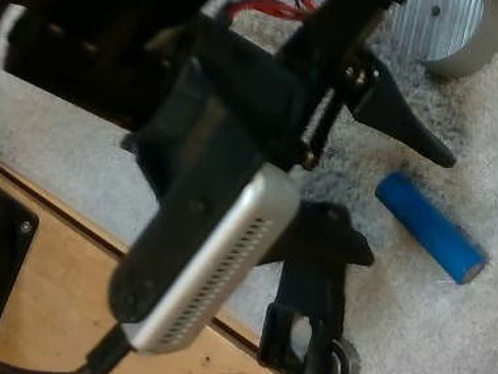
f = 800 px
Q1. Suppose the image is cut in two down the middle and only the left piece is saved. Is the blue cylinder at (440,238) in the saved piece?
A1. no

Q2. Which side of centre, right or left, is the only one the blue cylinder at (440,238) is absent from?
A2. left

